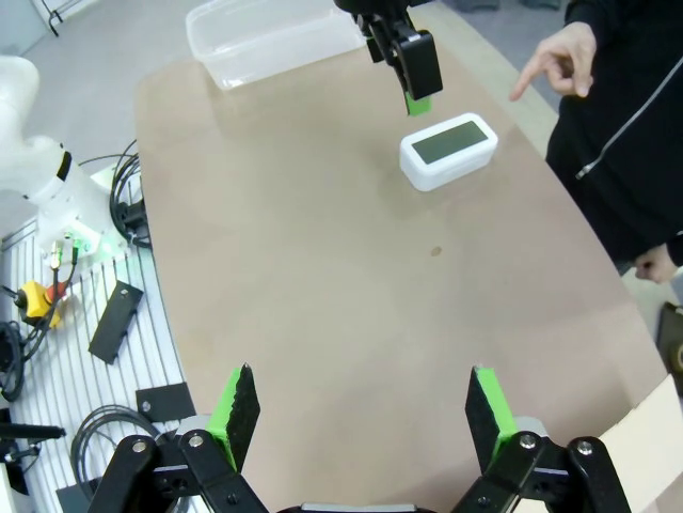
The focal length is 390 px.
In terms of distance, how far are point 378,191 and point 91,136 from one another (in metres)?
2.13

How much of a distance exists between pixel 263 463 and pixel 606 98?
0.71 m

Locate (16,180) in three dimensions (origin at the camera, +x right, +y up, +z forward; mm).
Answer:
(-536, 141, 465)

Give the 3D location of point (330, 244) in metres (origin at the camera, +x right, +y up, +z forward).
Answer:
(-0.015, 0.028, 0.506)

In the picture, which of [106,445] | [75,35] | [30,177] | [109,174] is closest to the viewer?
[30,177]

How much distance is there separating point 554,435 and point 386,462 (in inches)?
8.20

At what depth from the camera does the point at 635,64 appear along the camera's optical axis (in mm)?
391

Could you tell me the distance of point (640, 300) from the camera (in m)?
1.32

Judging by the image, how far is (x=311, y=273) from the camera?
0.49 m

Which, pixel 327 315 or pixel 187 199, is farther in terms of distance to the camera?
pixel 187 199

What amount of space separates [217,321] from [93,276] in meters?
0.39

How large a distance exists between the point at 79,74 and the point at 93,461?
2.83 meters

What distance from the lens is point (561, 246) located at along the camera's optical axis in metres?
0.48

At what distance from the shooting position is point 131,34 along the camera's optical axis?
2.26 m

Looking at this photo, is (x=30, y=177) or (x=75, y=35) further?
(x=75, y=35)

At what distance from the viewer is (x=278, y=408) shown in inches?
16.95

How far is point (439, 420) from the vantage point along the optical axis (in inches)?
16.29

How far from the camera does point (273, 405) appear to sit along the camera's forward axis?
0.43 meters

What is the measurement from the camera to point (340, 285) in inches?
19.03

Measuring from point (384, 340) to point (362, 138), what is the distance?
1.000 feet

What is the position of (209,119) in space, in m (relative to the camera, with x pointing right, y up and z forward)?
(-0.228, 0.253, 0.610)

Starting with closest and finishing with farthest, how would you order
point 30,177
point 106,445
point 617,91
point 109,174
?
point 617,91
point 30,177
point 106,445
point 109,174

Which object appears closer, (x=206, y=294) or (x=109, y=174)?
(x=206, y=294)
